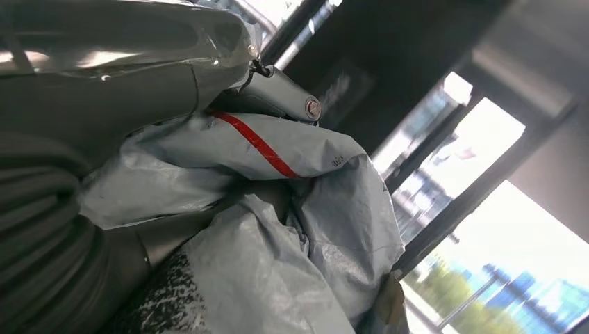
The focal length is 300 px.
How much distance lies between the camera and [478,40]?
0.239 metres

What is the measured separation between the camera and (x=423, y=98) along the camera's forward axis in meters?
0.252
